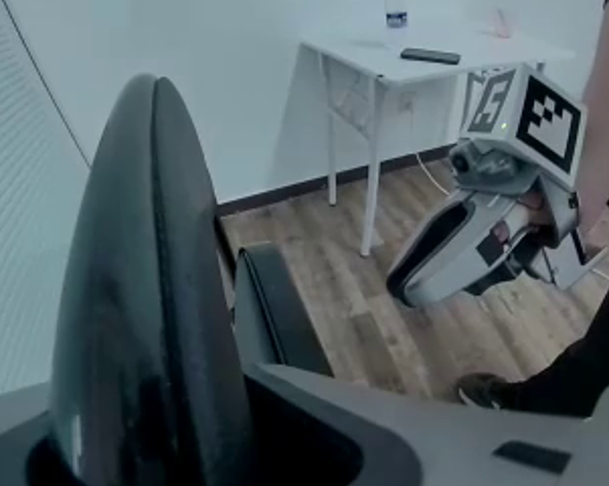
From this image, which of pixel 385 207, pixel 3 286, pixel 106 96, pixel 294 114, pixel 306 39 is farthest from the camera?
pixel 385 207

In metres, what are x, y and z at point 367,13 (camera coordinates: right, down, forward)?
(0.304, -0.873, 1.065)

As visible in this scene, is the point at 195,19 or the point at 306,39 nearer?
the point at 195,19

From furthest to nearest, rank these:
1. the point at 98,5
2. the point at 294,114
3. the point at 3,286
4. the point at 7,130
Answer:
the point at 294,114
the point at 98,5
the point at 7,130
the point at 3,286

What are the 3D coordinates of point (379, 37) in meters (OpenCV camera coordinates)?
(0.304, -0.697, 0.984)

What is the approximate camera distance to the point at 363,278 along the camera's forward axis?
1.260m

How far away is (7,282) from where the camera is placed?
387 millimetres

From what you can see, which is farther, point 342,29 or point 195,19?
point 342,29

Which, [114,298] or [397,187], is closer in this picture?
[114,298]

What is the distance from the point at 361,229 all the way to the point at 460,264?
48.27 inches

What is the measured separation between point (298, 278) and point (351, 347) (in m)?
0.346

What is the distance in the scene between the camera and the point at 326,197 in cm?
158.0

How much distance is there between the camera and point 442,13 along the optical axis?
1.159 meters

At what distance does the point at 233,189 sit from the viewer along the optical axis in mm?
1414

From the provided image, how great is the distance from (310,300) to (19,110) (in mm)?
1150

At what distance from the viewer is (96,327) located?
2.46 inches

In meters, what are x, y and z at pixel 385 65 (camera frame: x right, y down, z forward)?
(0.239, -0.458, 0.775)

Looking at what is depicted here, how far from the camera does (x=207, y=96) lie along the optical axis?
1066 mm

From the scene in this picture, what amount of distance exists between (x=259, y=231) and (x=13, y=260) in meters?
1.097

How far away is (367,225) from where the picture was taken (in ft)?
3.988

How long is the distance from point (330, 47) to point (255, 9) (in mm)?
304

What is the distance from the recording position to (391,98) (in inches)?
53.92

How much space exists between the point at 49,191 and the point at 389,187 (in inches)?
58.73
